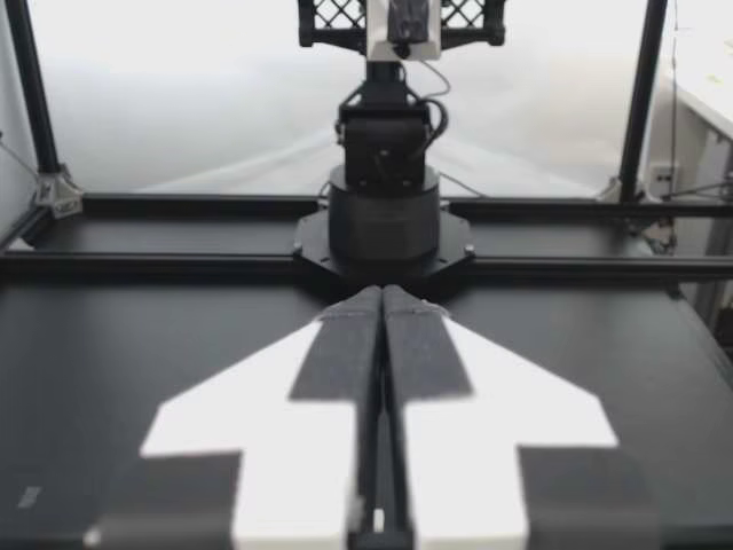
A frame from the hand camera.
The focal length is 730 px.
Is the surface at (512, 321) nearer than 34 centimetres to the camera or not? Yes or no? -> no
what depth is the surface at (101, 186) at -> 102.0 centimetres
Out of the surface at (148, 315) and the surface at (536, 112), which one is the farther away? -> the surface at (536, 112)
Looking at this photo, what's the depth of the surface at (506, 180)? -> 101.7 centimetres
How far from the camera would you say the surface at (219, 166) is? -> 101.6 centimetres
